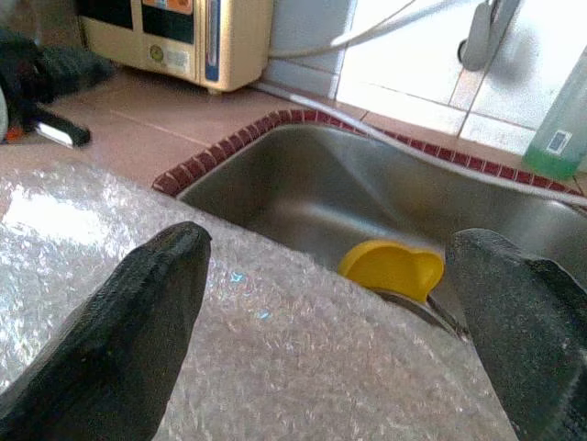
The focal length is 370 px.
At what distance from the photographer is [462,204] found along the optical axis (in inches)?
18.71

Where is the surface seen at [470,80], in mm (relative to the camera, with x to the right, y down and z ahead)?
(237, -178, 491)

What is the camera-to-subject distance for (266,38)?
52.3 centimetres

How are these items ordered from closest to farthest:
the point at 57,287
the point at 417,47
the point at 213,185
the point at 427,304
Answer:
1. the point at 57,287
2. the point at 213,185
3. the point at 427,304
4. the point at 417,47

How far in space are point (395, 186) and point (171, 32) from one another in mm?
339

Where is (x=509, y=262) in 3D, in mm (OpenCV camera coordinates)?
(46, 11, 77)

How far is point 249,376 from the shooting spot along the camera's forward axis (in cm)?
16.0

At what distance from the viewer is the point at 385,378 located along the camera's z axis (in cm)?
17.1

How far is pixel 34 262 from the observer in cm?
18.4

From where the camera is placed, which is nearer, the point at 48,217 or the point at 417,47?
the point at 48,217

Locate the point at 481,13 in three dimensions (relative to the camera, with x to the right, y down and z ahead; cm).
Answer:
(20.7, -21.9, 40.3)

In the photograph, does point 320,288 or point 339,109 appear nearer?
point 320,288

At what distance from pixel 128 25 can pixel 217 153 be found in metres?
0.221

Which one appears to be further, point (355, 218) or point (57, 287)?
point (355, 218)

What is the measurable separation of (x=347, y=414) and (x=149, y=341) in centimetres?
12.0

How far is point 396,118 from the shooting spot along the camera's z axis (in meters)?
0.545

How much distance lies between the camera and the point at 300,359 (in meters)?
0.169

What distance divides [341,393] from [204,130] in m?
0.315

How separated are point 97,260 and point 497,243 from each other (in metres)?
0.181

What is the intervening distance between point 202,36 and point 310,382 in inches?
15.57

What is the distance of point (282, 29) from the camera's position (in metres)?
0.545

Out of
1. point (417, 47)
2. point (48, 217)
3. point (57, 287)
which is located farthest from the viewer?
point (417, 47)

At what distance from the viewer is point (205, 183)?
13.62 inches
